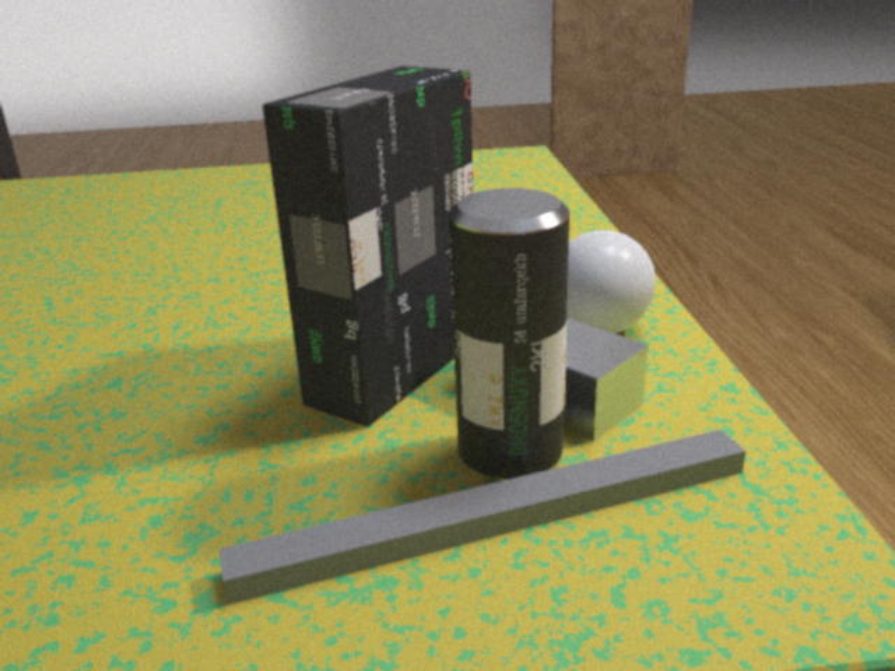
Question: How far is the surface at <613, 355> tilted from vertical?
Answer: Roughly 89 degrees.

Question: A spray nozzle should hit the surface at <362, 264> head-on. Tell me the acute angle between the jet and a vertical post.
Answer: Roughly 90 degrees.

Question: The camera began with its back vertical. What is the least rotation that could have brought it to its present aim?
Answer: Roughly 27 degrees.

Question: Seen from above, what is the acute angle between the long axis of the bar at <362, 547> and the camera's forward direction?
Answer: Roughly 73 degrees.

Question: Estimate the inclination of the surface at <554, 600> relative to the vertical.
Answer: Roughly 90 degrees.

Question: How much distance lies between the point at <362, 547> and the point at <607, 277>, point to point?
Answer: Roughly 235 millimetres.

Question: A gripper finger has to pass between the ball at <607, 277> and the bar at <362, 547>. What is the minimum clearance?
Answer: Roughly 113 millimetres.

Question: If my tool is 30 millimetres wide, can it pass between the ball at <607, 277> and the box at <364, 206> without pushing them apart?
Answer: Yes.

